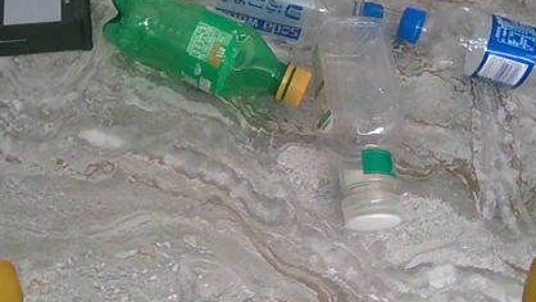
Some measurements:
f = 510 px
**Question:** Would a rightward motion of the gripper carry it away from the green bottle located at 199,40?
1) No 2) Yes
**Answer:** 2) Yes

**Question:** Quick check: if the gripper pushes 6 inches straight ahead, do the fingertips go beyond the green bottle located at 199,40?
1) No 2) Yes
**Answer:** 1) No

